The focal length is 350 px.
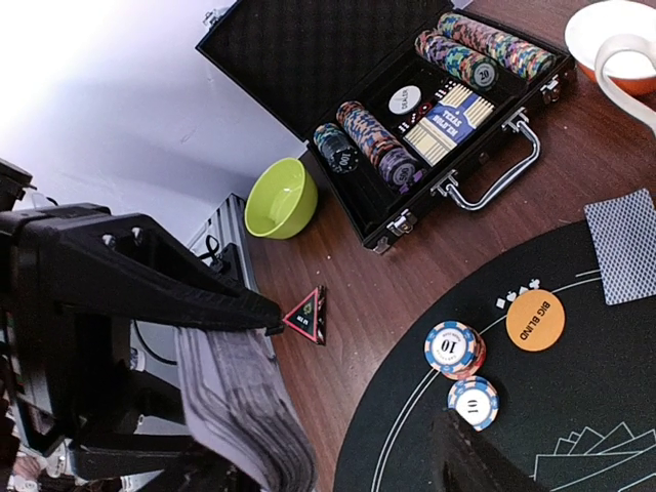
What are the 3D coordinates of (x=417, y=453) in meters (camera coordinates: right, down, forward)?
(0.072, 0.180, 0.255)

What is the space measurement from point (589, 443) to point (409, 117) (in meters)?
0.372

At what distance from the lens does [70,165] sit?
0.464 meters

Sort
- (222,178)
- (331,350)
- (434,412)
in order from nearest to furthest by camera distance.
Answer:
1. (434,412)
2. (331,350)
3. (222,178)

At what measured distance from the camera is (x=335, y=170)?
425 millimetres

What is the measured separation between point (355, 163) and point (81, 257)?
1.220ft

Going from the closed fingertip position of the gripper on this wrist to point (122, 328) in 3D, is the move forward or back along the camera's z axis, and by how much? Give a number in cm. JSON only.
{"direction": "forward", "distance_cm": 4.6}

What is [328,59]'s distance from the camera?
1.403ft

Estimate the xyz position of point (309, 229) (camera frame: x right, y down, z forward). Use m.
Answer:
(-0.031, -0.018, 0.454)

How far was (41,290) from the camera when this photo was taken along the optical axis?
7.9 cm

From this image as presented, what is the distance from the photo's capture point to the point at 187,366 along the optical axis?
0.278 ft

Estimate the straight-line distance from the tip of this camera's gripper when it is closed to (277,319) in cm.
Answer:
4.1

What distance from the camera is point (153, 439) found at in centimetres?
10.7

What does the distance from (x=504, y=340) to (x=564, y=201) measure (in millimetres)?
131

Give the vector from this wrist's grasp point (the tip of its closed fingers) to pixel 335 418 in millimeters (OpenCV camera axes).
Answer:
(1, 123, 230)

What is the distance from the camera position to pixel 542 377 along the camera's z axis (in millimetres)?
217

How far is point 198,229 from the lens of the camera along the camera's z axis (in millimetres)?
662

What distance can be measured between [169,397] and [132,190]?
0.522m

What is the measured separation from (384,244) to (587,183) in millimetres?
208

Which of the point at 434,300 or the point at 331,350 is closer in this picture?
the point at 434,300

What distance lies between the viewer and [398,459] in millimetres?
263

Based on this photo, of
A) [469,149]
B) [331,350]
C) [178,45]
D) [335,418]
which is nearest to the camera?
[469,149]

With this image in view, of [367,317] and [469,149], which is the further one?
[367,317]

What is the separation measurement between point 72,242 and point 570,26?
40.4 centimetres

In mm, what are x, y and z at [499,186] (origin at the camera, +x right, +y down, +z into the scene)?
(153, -52, 293)

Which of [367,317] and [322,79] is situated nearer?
[367,317]

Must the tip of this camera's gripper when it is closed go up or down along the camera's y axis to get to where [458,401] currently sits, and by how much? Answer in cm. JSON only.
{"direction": "down", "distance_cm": 6.9}
